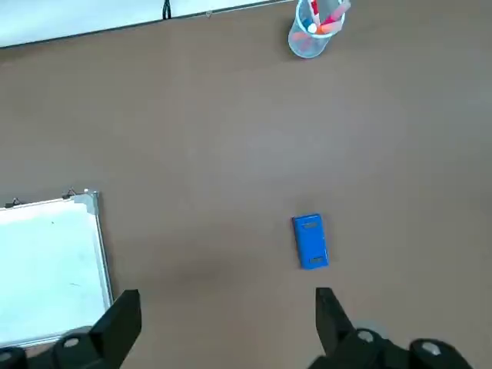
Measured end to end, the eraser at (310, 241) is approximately 0.112 m.
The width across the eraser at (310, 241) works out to 0.060 m.
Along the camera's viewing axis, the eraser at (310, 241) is 0.602 m out.
